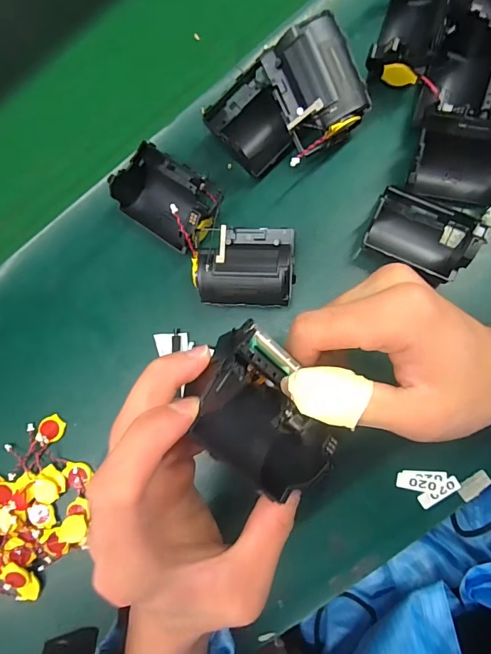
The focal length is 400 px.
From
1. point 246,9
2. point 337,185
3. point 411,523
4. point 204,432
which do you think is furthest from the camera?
point 246,9

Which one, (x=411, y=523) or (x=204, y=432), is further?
(x=411, y=523)

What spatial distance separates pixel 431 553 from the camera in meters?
0.373

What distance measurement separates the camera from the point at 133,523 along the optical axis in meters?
0.140

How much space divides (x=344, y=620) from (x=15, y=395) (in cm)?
39.1

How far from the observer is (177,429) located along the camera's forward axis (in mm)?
149

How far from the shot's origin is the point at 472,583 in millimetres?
307

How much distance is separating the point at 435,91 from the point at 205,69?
178 millimetres

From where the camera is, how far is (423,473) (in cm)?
28.1

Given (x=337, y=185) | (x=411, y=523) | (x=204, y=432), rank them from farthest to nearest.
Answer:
(x=337, y=185), (x=411, y=523), (x=204, y=432)

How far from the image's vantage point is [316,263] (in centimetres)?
30.7

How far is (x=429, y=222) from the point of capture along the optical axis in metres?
0.287

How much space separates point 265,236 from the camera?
28.0cm

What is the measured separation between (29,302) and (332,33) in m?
0.293

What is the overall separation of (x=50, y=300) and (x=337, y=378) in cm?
25.9

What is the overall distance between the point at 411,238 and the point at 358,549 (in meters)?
0.230

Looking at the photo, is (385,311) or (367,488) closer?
(385,311)

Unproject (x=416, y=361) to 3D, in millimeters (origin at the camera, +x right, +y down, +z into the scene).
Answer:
(74, 15, 171)

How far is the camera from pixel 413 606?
12.20 inches

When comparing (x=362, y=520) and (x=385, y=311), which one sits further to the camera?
(x=362, y=520)

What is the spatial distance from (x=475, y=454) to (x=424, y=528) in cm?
6.4

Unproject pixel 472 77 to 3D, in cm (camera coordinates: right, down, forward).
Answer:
(16.0, -17.6, 28.8)

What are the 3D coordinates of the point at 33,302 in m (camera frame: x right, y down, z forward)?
(-0.173, -0.020, 0.335)
